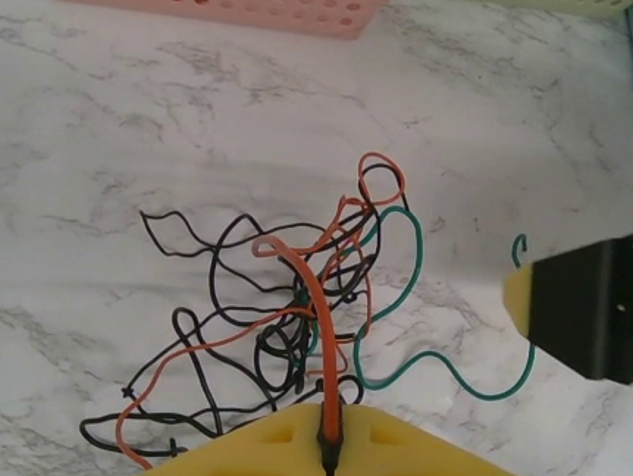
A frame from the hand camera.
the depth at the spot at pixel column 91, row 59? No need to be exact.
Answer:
34 cm.
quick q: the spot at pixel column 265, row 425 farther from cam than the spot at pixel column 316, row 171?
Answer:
No.
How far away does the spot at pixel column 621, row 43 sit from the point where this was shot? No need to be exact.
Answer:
45 cm.
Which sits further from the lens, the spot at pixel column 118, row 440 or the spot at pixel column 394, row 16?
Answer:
The spot at pixel column 394, row 16.
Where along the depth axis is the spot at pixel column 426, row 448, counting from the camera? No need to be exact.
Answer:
7 cm.
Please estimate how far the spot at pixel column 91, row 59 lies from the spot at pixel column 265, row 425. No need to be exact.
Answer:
31 cm.
